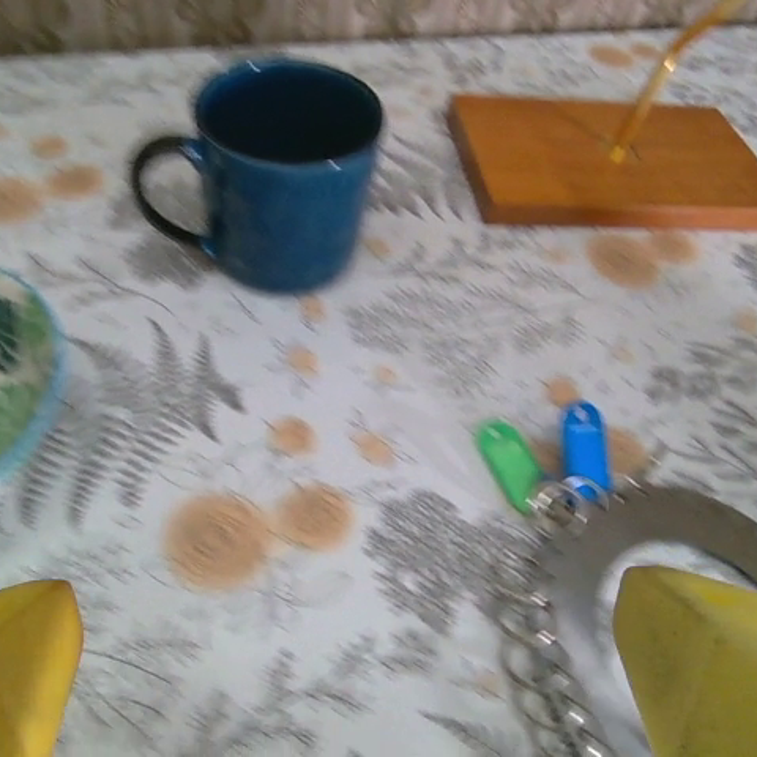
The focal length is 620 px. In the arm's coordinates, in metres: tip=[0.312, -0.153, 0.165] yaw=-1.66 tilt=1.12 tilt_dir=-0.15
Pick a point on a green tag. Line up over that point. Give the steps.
Green tag: pixel (513, 466)
Going straight down, the gripper lands at: (295, 746)
Gap right in the image ≈ 0.095 m
Gap up in the image ≈ 0.110 m
Image right, in the arm's axes = (cos(yaw), sin(yaw)) = (cos(-1.66), sin(-1.66)) = (-0.089, -0.996)
Image up, in the arm's axes = (-sin(yaw), cos(yaw)) = (0.996, -0.089)
Move = gap right × image right + gap up × image up = 0.095 × (-0.089, -0.996) + 0.110 × (0.996, -0.089) = (0.101, -0.104) m
Target = tip + move = (0.312, -0.153) + (0.101, -0.104) = (0.413, -0.257) m
Length of the move = √(0.101² + (-0.104)²) = 0.145 m
Lined up already (within 0.02 m)? 0.145 ≥ 0.02, so no
